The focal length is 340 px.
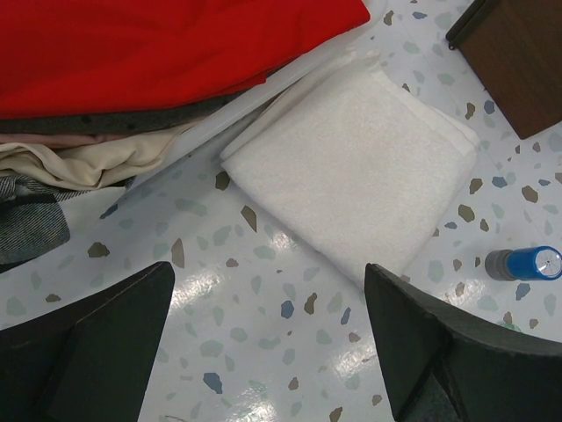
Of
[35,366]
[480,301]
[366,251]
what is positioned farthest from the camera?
[480,301]

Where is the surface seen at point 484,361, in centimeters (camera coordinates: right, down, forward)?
(3.6, 2.7, 6.1)

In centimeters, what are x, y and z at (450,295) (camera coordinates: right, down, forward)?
(15.3, 7.7, 31.9)

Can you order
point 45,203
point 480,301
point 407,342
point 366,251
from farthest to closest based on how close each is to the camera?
point 480,301 > point 366,251 > point 45,203 > point 407,342

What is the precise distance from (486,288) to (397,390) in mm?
265

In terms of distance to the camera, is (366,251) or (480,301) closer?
(366,251)

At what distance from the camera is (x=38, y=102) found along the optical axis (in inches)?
6.19

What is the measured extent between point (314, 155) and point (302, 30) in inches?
4.14

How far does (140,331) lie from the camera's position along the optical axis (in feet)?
0.37

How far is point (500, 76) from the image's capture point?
0.34m

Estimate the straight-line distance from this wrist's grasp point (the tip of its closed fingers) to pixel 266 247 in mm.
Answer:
172

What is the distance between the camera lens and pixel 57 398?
0.07 meters

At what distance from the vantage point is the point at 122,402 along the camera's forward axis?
0.10 m

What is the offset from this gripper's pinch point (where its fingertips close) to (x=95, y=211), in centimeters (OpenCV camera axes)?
(-10.1, -2.6, 4.6)

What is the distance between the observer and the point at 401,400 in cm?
10.2

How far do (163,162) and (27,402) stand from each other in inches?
6.80

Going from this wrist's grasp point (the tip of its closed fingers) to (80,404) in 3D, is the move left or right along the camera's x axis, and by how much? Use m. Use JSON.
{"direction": "left", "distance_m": 0.041}

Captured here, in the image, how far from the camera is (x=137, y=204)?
32.2 centimetres

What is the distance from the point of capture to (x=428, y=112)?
315 millimetres

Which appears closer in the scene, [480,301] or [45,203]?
[45,203]

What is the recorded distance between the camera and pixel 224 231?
1.054 feet

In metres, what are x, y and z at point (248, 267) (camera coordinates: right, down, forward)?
(-0.035, 0.050, 0.316)

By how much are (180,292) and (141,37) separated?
0.676 feet

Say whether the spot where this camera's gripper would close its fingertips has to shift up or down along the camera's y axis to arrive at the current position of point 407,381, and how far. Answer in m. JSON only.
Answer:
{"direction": "down", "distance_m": 0.024}

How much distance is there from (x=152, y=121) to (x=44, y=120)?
2.11 inches

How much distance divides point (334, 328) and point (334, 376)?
0.135ft

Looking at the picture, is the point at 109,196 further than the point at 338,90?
No
